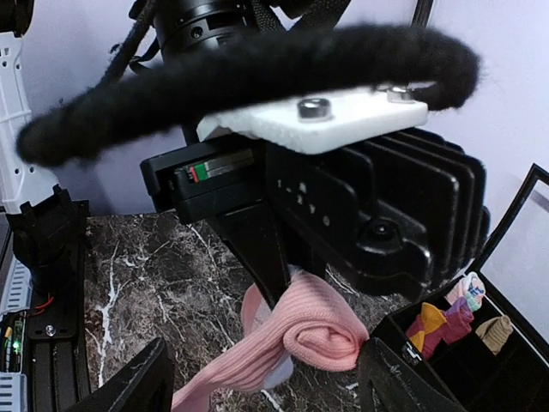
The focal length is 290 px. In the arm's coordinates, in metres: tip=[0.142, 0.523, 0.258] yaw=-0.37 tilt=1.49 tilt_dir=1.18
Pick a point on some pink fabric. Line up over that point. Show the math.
Pink fabric: pixel (313, 326)
Spot straight below the gripper: (267, 355)
Gap right in the image ≈ 0.016 m
Gap up in the image ≈ 0.011 m
Image right, in the arm's axes = (cos(yaw), sin(yaw)) = (cos(-0.37), sin(-0.37)) = (0.932, -0.362)
Image up, in the arm's axes = (-sin(yaw), cos(yaw)) = (0.362, 0.932)
Move = gap right · image right + gap up · image up = 0.016 · (0.932, -0.362) + 0.011 · (0.362, 0.932) = (0.019, 0.004) m
New position = tip + move = (0.142, 0.523) + (0.019, 0.004) = (0.161, 0.527) m
Distance to move = √(0.019² + 0.004²) = 0.019 m
Lined up already (within 0.02 m)? 0.019 < 0.02, so yes
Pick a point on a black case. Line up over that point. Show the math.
Black case: pixel (479, 381)
Spot straight below the gripper: (267, 355)
Gap right in the image ≈ 0.352 m
Gap up in the image ≈ 0.071 m, after correcting for the viewing angle (in raw pixels, the point is below the landing spot)
Image right, in the arm's axes = (cos(yaw), sin(yaw)) = (cos(-0.37), sin(-0.37)) = (0.932, -0.362)
Image up, in the arm's axes = (-sin(yaw), cos(yaw)) = (0.362, 0.932)
Move = gap right · image right + gap up · image up = 0.352 · (0.932, -0.362) + 0.071 · (0.362, 0.932) = (0.354, -0.061) m
New position = tip + move = (0.142, 0.523) + (0.354, -0.061) = (0.496, 0.462) m
Distance to move = √(0.354² + (-0.061)²) = 0.359 m
Lined up already (within 0.02 m)? 0.359 ≥ 0.02, so no
